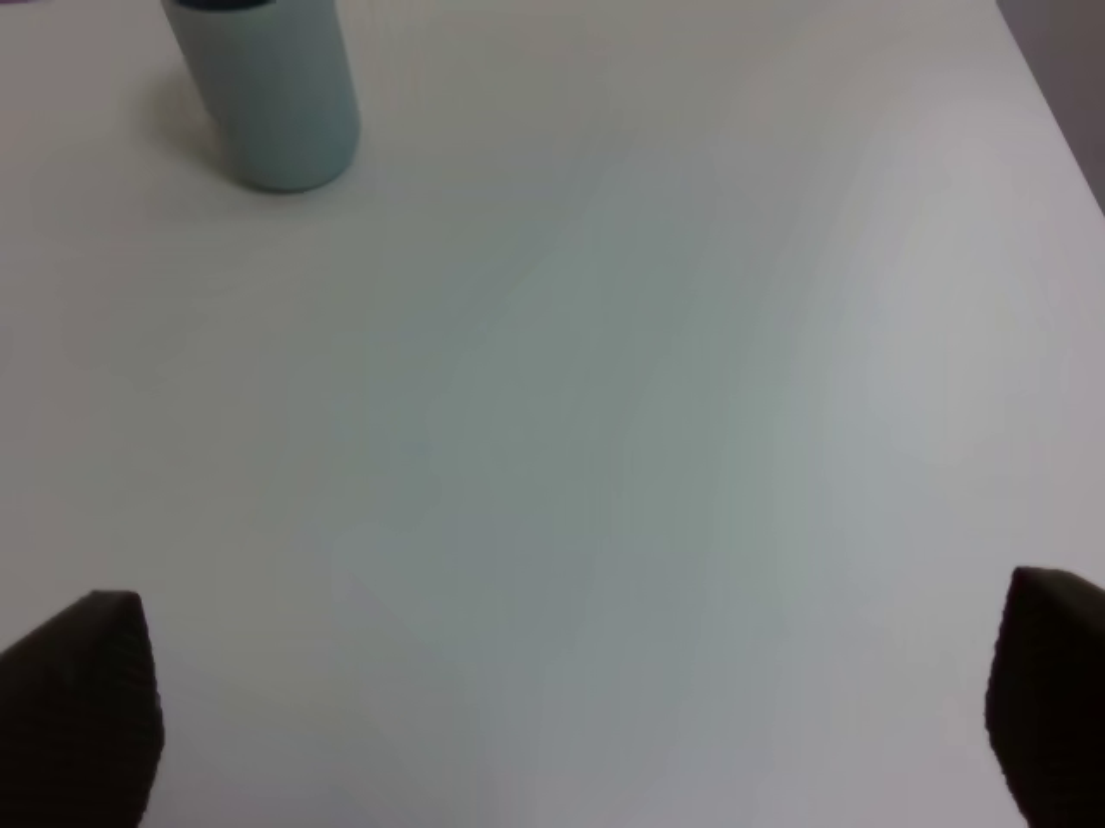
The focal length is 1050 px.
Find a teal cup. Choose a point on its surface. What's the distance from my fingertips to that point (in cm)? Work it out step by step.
Where the fingertips would meet: pixel (577, 676), depth ≈ 12.0 cm
Teal cup: pixel (266, 90), depth ≈ 42.9 cm
Ahead = object depth − fingertip depth = 42.9 − 12.0 = 30.9 cm
Right of the fingertips ≈ -12.0 cm
Down from the fingertips ≈ -16.1 cm
Distance = √(ahead² + right² + down²) = √(30.9² + (-12.0)² + (-16.1)²) = 36.9 cm
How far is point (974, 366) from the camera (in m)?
0.438
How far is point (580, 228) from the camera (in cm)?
48.2
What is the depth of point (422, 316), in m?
0.447
